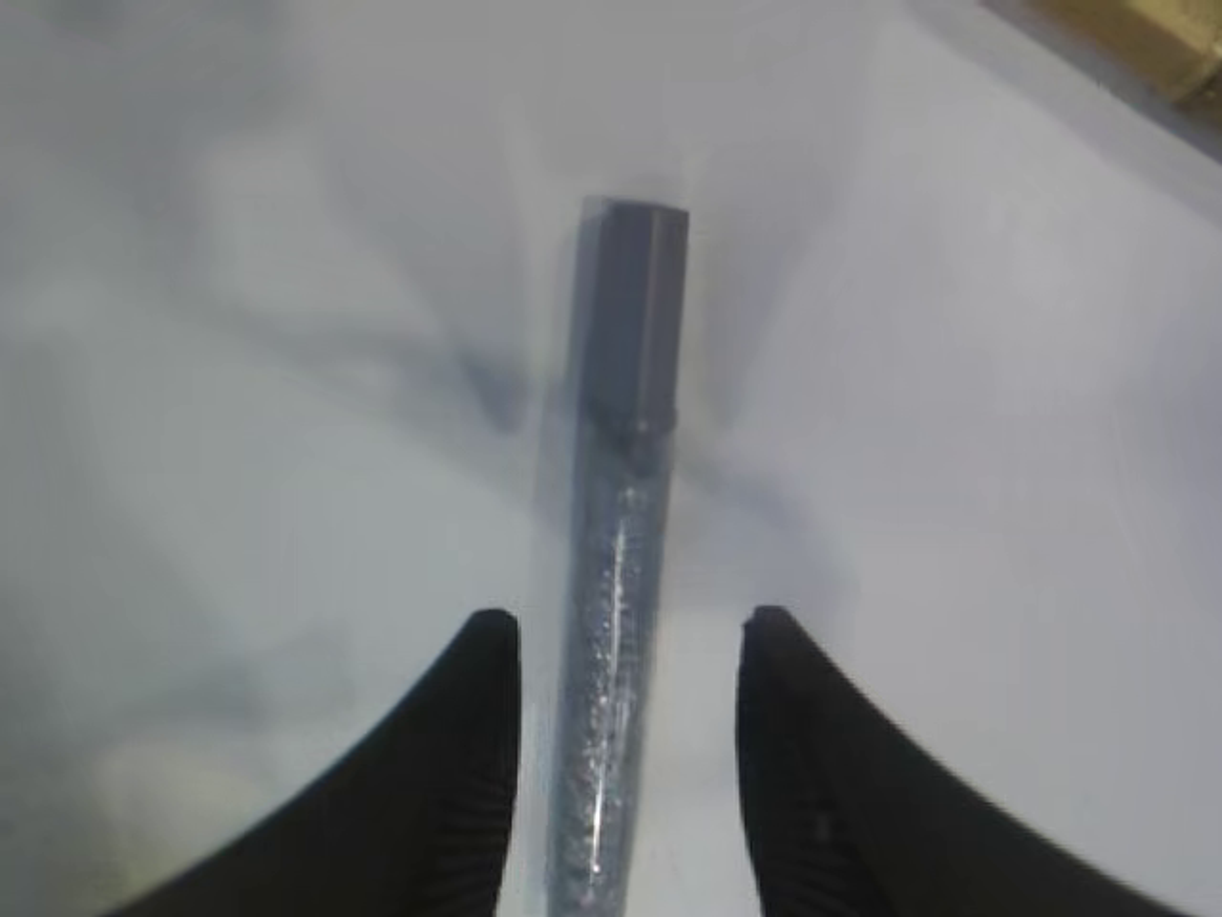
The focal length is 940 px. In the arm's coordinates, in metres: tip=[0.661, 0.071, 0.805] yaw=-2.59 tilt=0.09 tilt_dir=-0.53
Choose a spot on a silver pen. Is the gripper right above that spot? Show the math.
Silver pen: pixel (621, 633)
Spot straight below the gripper: (636, 573)
Error right in the image ~ -0.002 m
Error up in the image ~ -0.011 m
Image right, in the arm's axes = (cos(yaw), sin(yaw)) = (cos(-2.59), sin(-2.59)) = (-0.852, -0.524)
Image up, in the arm's axes = (-sin(yaw), cos(yaw)) = (0.524, -0.852)
Move = error right * image right + error up * image up = -0.002 * (-0.852, -0.524) + (-0.011) * (0.524, -0.852) = (-0.004, 0.010) m
New position = tip + move = (0.661, 0.071) + (-0.004, 0.010) = (0.657, 0.081) m
Length of the move = sqrt((-0.004)**2 + 0.010**2) = 0.011 m
Lined up (within 0.02 m)? 0.011 < 0.02, so yes
